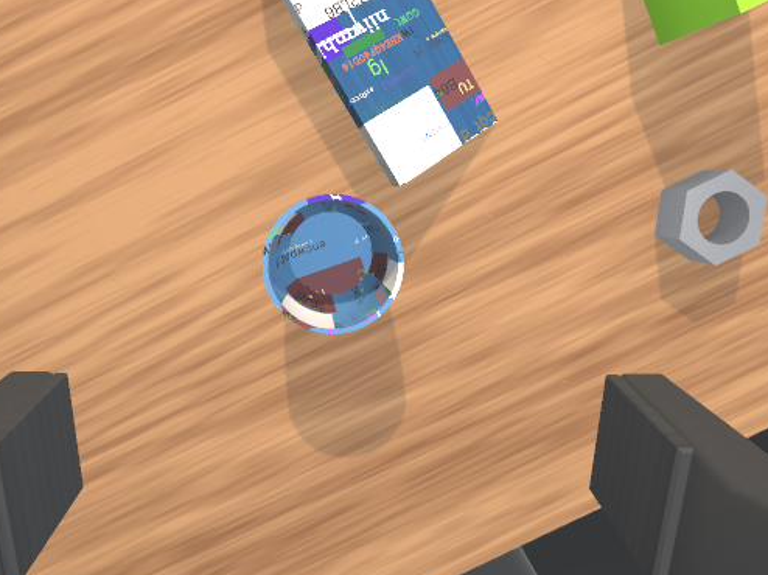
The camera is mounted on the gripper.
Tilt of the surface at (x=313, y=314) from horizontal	83 degrees
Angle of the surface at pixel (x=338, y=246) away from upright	90 degrees
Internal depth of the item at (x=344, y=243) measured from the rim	4 cm
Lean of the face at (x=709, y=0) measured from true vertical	0 degrees
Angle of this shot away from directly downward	12 degrees
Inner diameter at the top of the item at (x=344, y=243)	5 cm
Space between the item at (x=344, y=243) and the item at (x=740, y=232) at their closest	13 cm
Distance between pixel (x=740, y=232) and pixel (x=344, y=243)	19 cm
